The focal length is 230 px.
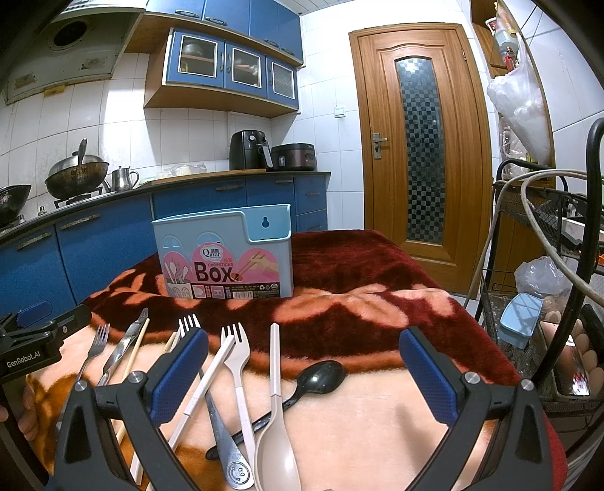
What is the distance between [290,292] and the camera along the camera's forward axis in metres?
0.297

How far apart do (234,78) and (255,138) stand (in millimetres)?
422

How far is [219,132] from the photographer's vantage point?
1338mm

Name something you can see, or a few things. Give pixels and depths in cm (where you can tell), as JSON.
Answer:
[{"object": "white chopstick", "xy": [204, 382], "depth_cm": 14.6}, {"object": "wooden door", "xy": [423, 151], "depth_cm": 118.2}, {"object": "black spoon", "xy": [317, 378], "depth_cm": 14.4}, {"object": "beige spoon", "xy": [278, 434], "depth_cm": 11.0}, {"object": "steel fork", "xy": [223, 427], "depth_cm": 11.2}, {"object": "black wire rack", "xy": [547, 302]}]

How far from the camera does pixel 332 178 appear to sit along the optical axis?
1.594m

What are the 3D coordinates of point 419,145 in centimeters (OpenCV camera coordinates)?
(73.1, -72.6, 118.0)

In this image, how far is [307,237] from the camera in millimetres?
535

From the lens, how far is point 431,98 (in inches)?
39.67

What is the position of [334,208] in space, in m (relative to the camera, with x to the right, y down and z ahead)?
(0.232, -0.394, 1.666)

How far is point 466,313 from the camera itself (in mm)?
202

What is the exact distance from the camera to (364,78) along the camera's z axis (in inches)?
46.37

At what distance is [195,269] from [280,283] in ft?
0.367

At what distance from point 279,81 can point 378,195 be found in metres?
1.090

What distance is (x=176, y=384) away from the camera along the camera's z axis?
0.231ft

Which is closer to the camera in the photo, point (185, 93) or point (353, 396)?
point (353, 396)

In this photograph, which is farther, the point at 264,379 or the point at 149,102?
the point at 149,102

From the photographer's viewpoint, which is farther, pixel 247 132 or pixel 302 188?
pixel 302 188

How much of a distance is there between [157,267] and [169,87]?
99.0 cm
